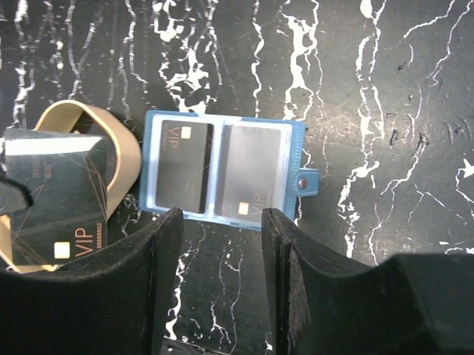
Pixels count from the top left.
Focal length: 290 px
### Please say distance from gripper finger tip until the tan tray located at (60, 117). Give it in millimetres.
237

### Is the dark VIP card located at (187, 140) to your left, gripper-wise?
yes

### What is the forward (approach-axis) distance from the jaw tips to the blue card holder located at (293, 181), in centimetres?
7.5

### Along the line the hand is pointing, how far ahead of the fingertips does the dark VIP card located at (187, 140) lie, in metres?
0.123

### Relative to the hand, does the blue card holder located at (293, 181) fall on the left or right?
right

